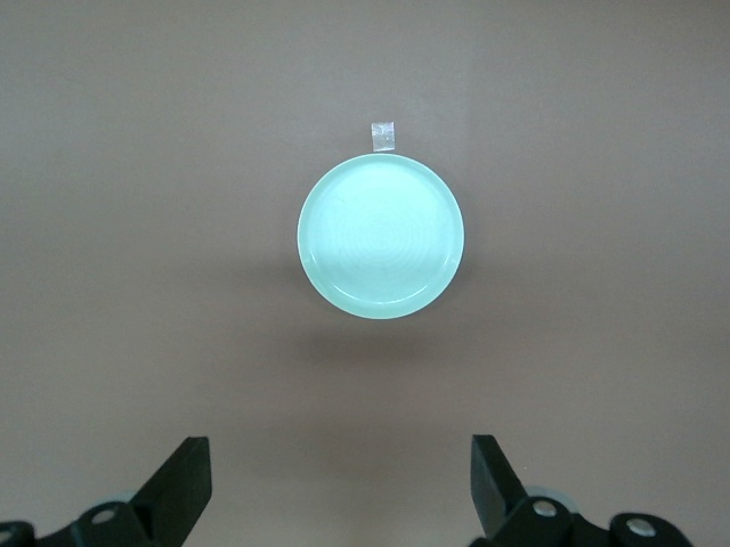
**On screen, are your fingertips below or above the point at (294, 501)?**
above

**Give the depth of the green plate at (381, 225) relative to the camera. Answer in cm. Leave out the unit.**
50.1

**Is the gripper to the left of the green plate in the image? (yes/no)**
yes

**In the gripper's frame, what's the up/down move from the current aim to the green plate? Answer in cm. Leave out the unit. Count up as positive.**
9.3

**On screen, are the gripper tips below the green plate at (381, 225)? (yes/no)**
yes

